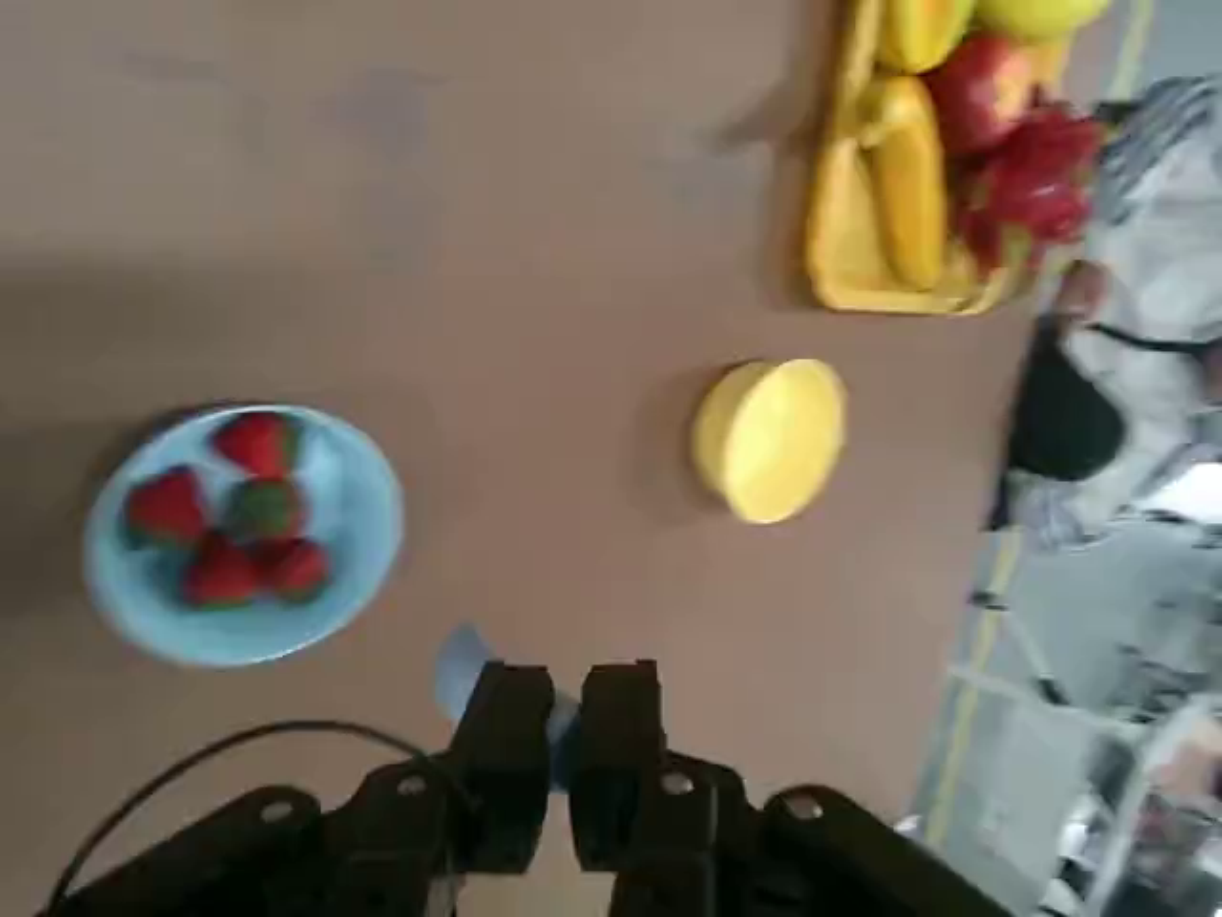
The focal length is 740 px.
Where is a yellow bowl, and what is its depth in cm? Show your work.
Pixel: (770, 440)
Edge pixels: (768, 360), (768, 524)
Span in pixels = 524 - 360 = 164 px
Actual span ≈ 11.8 cm
Distance from the camera = focal length × actual span / span in pixels = 740 × 11.8 / 164 = 53.2 cm
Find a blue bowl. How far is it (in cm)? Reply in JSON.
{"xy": [247, 530], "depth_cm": 33.2}
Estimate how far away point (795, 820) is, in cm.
9.8
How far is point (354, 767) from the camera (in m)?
0.435
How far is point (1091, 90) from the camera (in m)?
0.711
